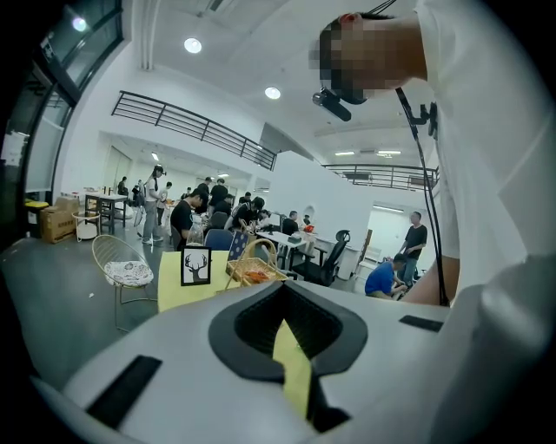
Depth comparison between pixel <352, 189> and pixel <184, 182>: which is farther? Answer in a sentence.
Pixel <184, 182> is farther.
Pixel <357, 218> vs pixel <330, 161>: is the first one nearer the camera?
yes
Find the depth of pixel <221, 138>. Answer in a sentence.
It's 3.83 meters away.
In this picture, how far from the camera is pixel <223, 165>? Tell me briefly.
Depth: 4.06 meters.
